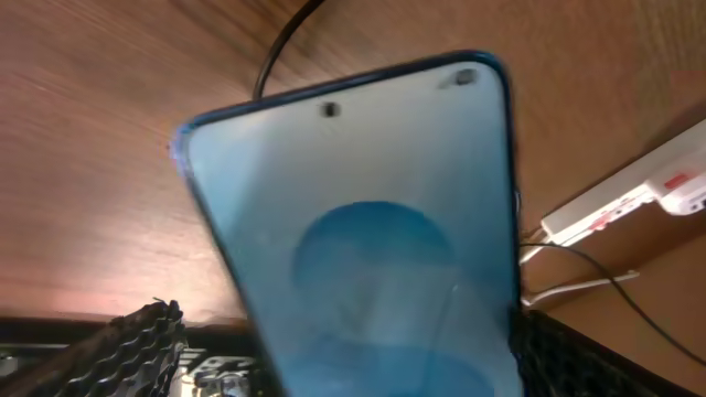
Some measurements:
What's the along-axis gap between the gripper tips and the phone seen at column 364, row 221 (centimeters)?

0.9

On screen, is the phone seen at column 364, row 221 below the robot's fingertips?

no

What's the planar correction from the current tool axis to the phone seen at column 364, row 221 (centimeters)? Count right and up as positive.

0.4, 2.7

